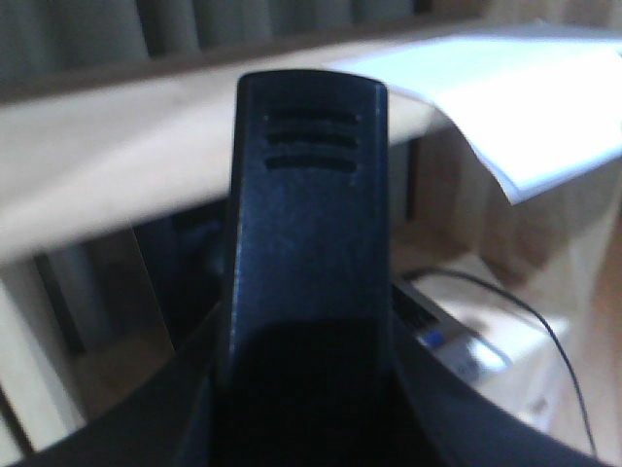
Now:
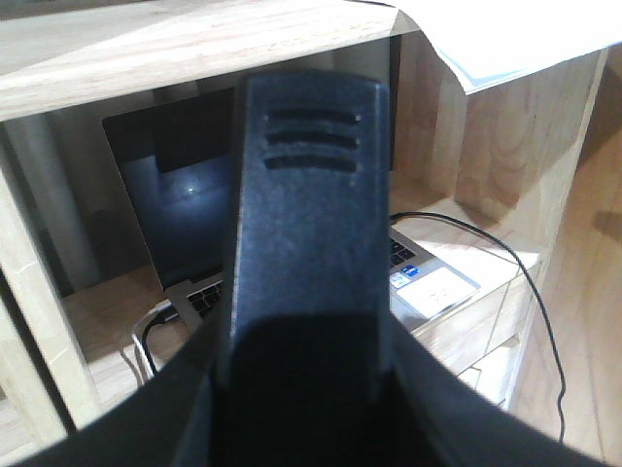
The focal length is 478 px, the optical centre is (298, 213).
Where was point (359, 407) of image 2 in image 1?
on the gripper
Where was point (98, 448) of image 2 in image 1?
on the gripper
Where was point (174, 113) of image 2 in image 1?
hidden
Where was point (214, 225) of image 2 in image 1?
hidden
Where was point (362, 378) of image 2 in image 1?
on the gripper
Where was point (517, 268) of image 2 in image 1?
[547, 335]
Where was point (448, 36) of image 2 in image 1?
[485, 134]
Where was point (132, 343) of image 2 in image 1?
hidden
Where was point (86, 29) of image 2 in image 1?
[106, 126]
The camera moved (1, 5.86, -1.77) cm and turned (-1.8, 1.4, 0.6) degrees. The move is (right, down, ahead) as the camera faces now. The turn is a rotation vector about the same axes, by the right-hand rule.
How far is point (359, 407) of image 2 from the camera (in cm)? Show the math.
Match in image 1: it moves with the camera, so can't triangulate
Estimated depth ~ 7.9 cm
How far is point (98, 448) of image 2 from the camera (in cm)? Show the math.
Match in image 1: it moves with the camera, so can't triangulate
Estimated depth ~ 6.2 cm
